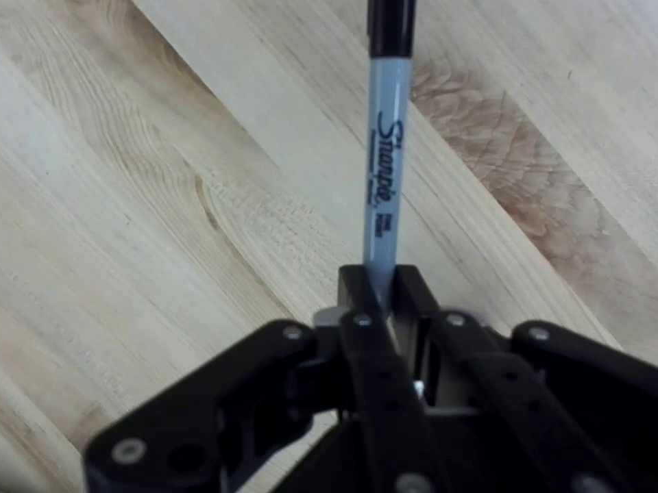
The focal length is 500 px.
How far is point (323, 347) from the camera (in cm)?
12.4
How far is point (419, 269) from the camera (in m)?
0.31
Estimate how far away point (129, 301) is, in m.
0.34
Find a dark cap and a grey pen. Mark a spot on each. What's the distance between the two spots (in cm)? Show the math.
Dark cap: pixel (392, 40), depth ≈ 13.9 cm
Grey pen: pixel (380, 226), depth ≈ 15.5 cm
Gap across the image ≈ 5.1 cm
Depth gap = 15.5 - 13.9 = 1.6 cm
Straight-line distance = √(gap across the image² + depth gap²) = √(5.1² + 1.6²) = 5.3 cm
